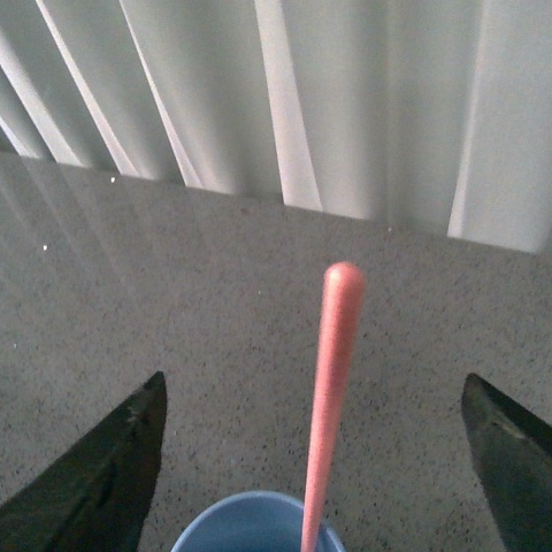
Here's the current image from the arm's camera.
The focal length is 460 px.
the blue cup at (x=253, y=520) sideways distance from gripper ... 1.5cm to the left
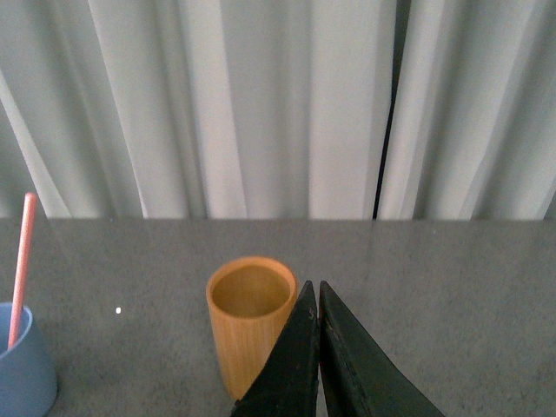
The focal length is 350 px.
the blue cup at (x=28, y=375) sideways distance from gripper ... 23.0cm to the left
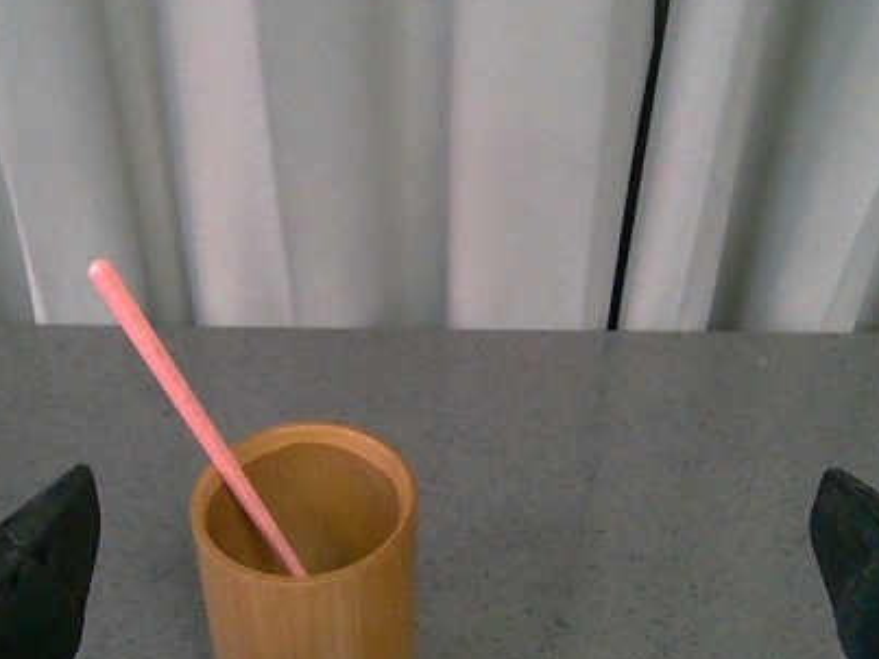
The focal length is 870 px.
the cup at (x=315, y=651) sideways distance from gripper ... 2.6cm to the left
